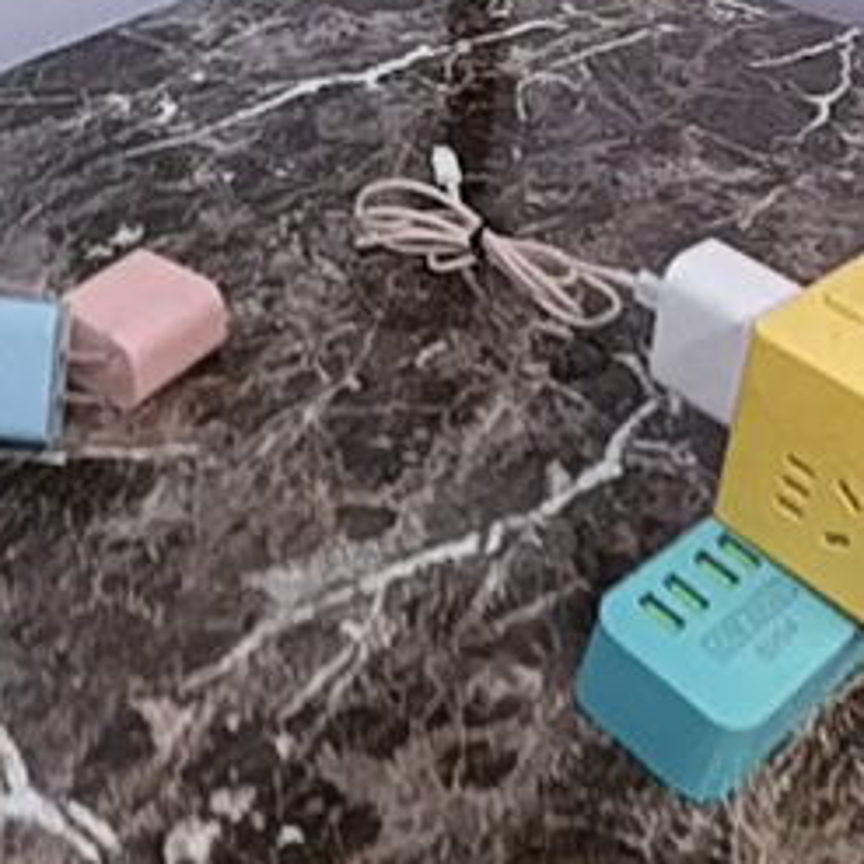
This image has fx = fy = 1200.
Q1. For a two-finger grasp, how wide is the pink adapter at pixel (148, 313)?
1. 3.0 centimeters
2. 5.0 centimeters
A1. 2

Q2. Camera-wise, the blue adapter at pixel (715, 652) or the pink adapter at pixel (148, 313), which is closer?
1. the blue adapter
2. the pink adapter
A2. 1

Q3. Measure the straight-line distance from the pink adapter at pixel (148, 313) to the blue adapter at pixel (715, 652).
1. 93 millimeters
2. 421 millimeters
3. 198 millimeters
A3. 3

